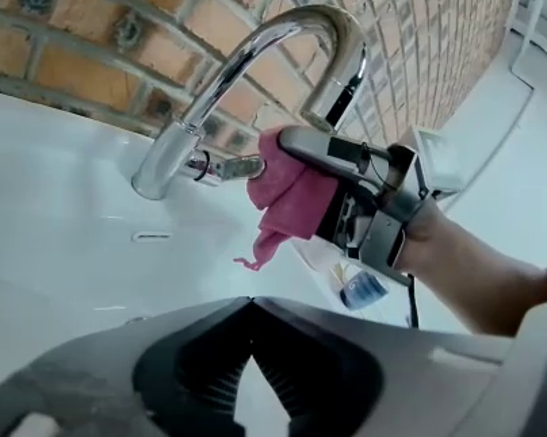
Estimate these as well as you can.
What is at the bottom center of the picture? black gripper jaws
Report the depth value at point 83,203. (Unit: centimeters) 15.6 centimeters.
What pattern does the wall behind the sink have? brick pattern
how far point 225,244 from point 290,142
(Unit: centimeters) 21.8 centimeters.
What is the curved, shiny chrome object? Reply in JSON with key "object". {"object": "faucet"}
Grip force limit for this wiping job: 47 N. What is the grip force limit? The grip force limit is 47 N.
Estimate depth: the faucet seen at 229,75. (Unit: centimeters) 15.8 centimeters.
